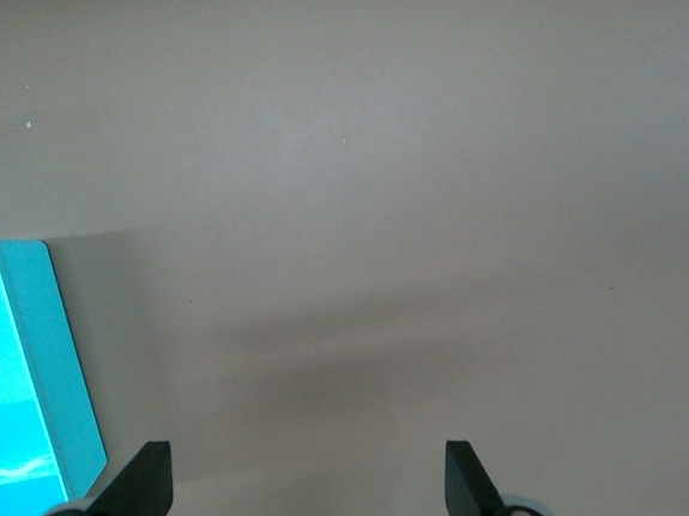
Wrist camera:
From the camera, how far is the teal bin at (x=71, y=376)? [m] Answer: The teal bin at (x=71, y=376) appears at a camera distance of 0.547 metres.
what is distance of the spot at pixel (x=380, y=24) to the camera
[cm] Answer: The spot at pixel (x=380, y=24) has a depth from the camera of 53.3 centimetres.
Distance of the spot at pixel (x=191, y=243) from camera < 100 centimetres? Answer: Yes
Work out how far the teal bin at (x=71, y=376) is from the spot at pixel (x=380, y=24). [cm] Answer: The estimated distance from the spot at pixel (x=380, y=24) to the teal bin at (x=71, y=376) is 55.1 centimetres.
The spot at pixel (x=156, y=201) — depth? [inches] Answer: The spot at pixel (x=156, y=201) sits 21.7 inches from the camera.
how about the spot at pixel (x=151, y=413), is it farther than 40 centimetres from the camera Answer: Yes
